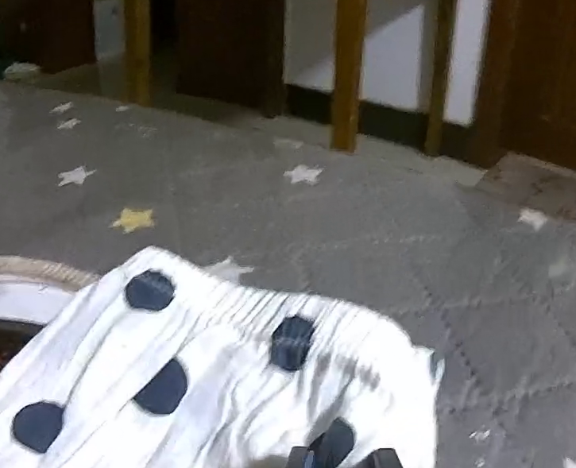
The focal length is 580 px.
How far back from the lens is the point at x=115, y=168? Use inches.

~14.5in

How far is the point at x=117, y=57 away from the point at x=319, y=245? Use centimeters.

~362.5cm

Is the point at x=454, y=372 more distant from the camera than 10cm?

yes

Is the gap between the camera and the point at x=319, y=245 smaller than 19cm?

no

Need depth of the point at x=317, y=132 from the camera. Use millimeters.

~2315mm

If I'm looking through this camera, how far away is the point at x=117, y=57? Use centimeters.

~354.2cm

